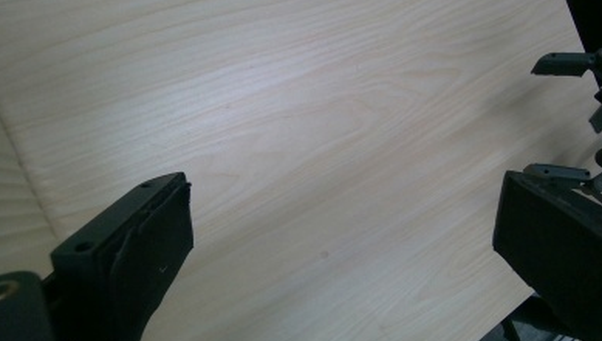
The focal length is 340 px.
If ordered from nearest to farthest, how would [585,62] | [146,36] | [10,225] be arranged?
[10,225]
[146,36]
[585,62]

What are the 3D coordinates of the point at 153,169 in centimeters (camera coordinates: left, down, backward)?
(10.2, -0.1, -23.7)

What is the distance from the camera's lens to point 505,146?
0.339m

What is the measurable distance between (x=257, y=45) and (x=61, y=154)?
0.511ft

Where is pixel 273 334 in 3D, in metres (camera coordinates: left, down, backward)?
(0.021, 0.124, -0.257)

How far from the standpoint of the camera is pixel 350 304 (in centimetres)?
27.7

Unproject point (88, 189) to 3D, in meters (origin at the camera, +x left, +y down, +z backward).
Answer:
(0.140, 0.013, -0.224)

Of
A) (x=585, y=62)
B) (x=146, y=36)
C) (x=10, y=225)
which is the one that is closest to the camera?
(x=10, y=225)

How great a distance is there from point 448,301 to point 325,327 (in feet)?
0.400

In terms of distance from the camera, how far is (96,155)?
0.226 meters

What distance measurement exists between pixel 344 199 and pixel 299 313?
3.82 inches

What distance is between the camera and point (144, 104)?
0.237 metres

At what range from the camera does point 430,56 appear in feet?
1.035

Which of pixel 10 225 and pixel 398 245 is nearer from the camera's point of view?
pixel 10 225

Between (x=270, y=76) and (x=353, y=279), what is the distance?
17.9 cm

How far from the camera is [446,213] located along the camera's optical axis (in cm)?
31.2

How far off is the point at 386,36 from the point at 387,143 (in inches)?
3.85

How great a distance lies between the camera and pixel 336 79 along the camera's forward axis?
0.929 ft

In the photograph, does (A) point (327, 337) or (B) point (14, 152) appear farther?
(A) point (327, 337)

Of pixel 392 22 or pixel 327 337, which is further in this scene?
pixel 392 22

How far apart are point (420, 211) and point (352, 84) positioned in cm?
12.9

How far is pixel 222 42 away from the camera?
0.255 meters

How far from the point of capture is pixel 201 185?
24.6cm
